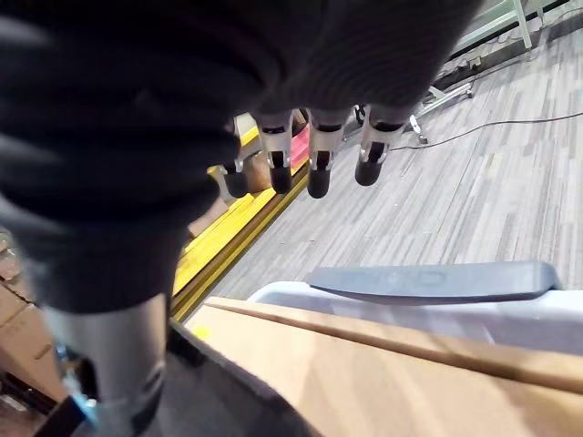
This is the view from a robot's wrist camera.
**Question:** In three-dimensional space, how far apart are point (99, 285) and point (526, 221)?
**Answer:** roughly 97.6 centimetres

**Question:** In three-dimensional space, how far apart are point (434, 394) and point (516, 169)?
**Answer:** roughly 108.4 centimetres

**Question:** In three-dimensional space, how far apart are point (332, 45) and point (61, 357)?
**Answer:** roughly 9.4 centimetres

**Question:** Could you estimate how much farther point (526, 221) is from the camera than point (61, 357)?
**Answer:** roughly 68.4 centimetres

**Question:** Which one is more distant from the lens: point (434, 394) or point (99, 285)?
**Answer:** point (434, 394)

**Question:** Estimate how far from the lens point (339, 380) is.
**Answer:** roughly 12.8 centimetres

